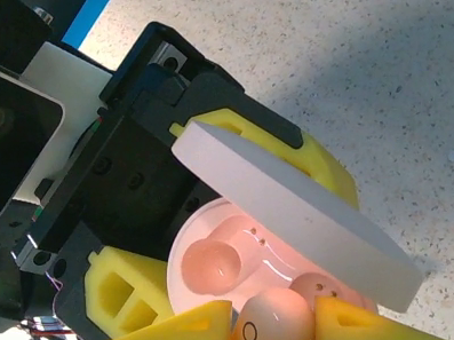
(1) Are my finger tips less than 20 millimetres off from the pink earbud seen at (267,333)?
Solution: yes
